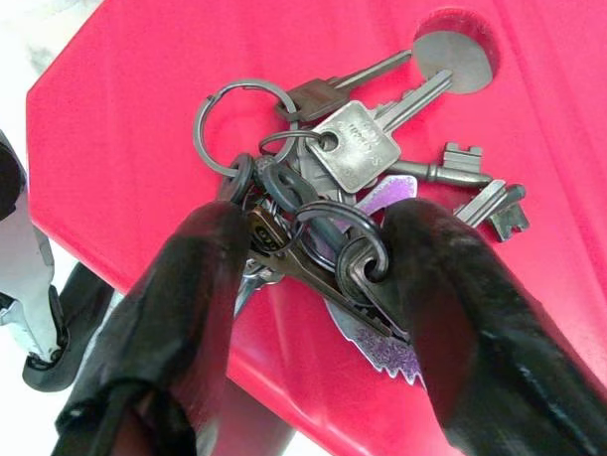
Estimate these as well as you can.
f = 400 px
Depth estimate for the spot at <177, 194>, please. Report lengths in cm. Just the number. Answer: 12.5
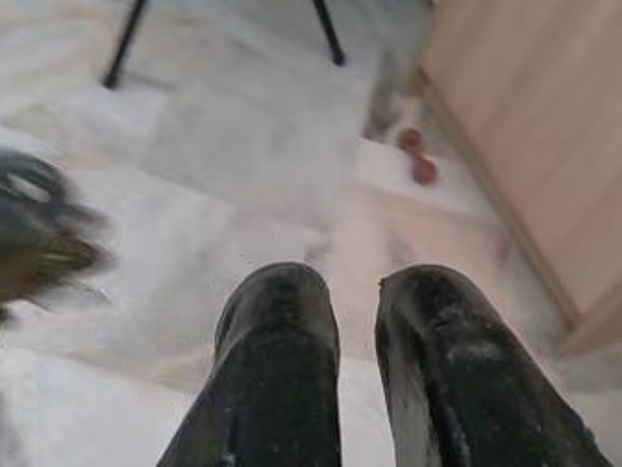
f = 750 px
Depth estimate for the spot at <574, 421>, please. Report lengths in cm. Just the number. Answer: 7.0
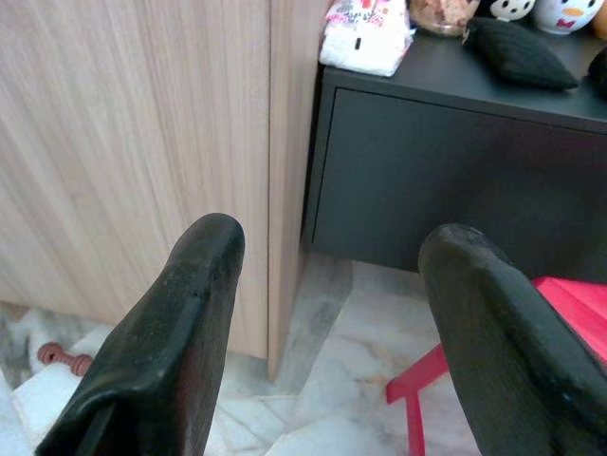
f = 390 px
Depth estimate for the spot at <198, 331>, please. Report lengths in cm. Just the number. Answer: 6.2
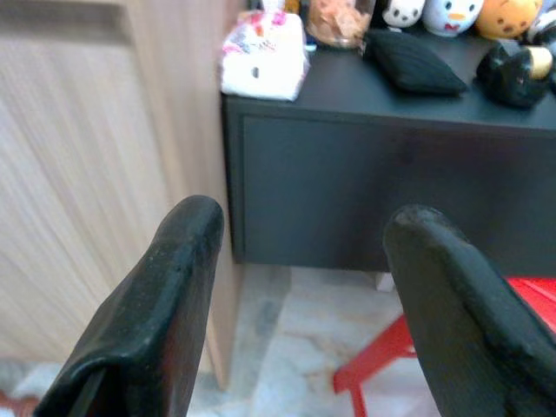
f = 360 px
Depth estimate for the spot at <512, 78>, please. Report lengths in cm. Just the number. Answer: 49.2
